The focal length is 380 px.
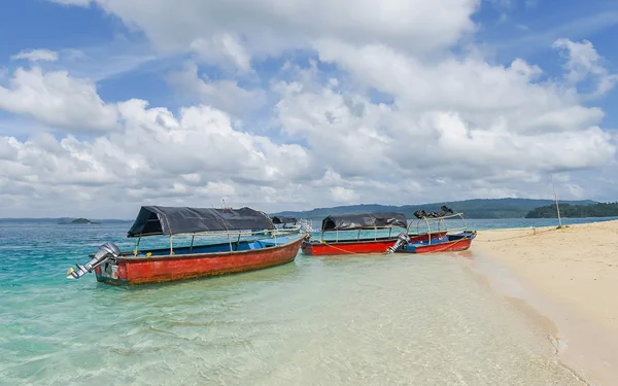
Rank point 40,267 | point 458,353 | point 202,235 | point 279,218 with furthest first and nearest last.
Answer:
point 279,218 > point 40,267 > point 202,235 > point 458,353

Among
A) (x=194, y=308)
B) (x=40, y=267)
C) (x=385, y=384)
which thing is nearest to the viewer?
(x=385, y=384)

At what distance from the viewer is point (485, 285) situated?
14469mm

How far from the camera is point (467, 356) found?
289 inches

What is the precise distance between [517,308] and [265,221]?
517 inches

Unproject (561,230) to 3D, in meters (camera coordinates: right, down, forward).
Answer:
(23.84, 3.50, 35.75)

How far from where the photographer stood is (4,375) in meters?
7.51

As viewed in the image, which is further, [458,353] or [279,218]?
[279,218]

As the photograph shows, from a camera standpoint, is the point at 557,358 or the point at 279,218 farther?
the point at 279,218

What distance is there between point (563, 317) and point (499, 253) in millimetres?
17325

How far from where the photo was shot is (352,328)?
9359 mm

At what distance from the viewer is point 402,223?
93.2 feet

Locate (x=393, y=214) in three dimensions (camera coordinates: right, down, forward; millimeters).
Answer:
(6347, 1616, 28328)

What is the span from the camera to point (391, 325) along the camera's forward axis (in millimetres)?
9469

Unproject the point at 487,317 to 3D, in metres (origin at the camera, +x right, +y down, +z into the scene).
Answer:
(4.66, 3.25, 9.90)

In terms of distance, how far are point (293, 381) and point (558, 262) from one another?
1599 cm

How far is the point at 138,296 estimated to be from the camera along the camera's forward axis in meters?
14.0

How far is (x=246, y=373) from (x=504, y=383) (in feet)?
14.5

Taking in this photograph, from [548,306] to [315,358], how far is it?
7.26 metres

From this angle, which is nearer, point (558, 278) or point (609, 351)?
point (609, 351)

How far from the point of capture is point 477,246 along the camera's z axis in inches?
1262

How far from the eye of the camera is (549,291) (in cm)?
1233

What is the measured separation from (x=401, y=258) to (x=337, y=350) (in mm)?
16758
